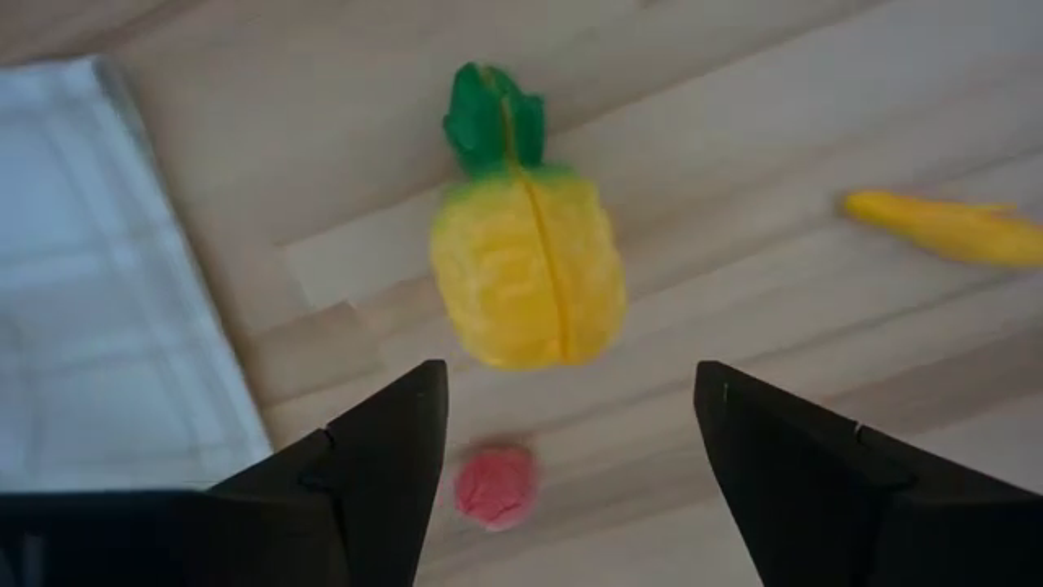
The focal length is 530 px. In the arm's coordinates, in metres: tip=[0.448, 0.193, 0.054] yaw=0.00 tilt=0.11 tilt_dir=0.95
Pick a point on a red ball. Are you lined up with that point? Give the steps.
Red ball: at (497, 473)
Spot straight below the gripper: (561, 352)
Gap right in the image ≈ -0.017 m
Gap up in the image ≈ -0.057 m
Image right, in the arm's axes = (cos(yaw), sin(yaw)) = (cos(0.00), sin(0.00)) = (1.000, 0.000)
Image up, in the arm's axes = (-sin(yaw), cos(yaw)) = (0.000, 1.000)
Move = gap right × image right + gap up × image up = -0.017 × (1.000, 0.000) + (-0.057) × (0.000, 1.000) = (-0.017, -0.057) m
Target = tip + move = (0.448, 0.193) + (-0.017, -0.057) = (0.431, 0.136) m
Length of the move = √((-0.017)² + (-0.057)²) = 0.059 m
Lined up (within 0.02 m)? 0.059 ≥ 0.02, so no
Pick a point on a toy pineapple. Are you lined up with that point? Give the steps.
Toy pineapple: at (523, 251)
Spot straight below the gripper: (561, 352)
Gap right in the image ≈ -0.009 m
Gap up in the image ≈ 0.025 m
Image right, in the arm's axes = (cos(yaw), sin(yaw)) = (cos(0.00), sin(0.00)) = (1.000, 0.000)
Image up, in the arm's axes = (-sin(yaw), cos(yaw)) = (0.000, 1.000)
Move = gap right × image right + gap up × image up = -0.009 × (1.000, 0.000) + 0.025 × (0.000, 1.000) = (-0.009, 0.025) m
Target = tip + move = (0.448, 0.193) + (-0.009, 0.025) = (0.439, 0.218) m
Length of the move = √((-0.009)² + 0.025²) = 0.027 m
Lined up (within 0.02 m)? 0.027 ≥ 0.02, so no
